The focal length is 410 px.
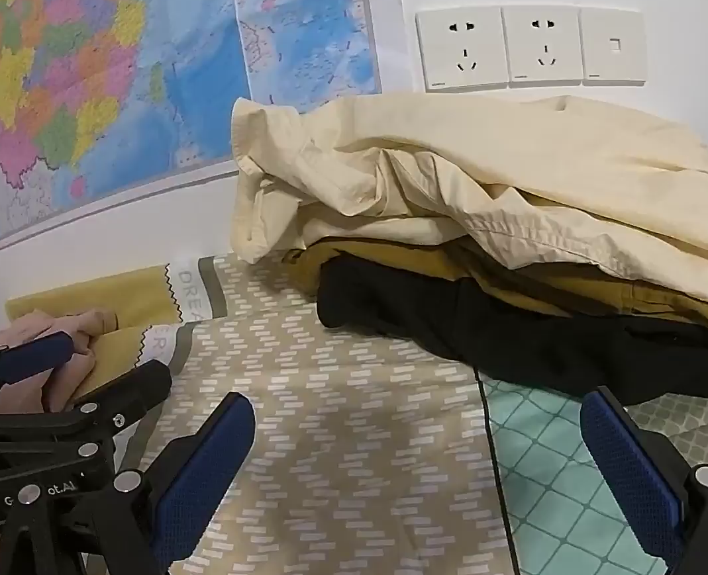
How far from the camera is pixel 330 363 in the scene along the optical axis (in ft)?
1.072

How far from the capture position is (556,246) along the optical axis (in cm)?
19.7

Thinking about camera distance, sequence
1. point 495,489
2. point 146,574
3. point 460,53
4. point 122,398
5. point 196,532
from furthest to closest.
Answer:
point 460,53
point 495,489
point 122,398
point 196,532
point 146,574

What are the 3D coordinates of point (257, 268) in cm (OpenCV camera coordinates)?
(-10.4, -2.0, 42.7)

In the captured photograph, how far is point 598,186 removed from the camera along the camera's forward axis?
214 mm

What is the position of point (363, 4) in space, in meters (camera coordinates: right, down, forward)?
(-0.001, -0.276, 0.330)

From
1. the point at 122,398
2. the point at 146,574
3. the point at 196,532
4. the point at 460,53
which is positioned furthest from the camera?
the point at 460,53

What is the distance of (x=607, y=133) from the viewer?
252 mm

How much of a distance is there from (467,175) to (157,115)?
0.339 meters

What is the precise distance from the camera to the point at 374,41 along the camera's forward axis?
0.347 m

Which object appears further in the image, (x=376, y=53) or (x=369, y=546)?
(x=376, y=53)

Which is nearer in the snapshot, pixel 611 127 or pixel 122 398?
pixel 122 398

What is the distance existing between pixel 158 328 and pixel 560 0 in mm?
572

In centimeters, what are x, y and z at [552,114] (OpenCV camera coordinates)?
(14.9, -13.6, 26.8)

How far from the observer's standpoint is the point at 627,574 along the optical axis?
125 millimetres

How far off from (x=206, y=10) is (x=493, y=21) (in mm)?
291

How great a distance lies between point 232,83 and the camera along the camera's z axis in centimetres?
36.9

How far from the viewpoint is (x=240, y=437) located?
0.101m

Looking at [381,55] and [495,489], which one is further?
[381,55]

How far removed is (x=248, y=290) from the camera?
430mm

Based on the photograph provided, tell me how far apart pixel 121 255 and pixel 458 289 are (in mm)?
397

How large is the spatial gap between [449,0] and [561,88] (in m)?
0.145

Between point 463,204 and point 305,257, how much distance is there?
15.3cm
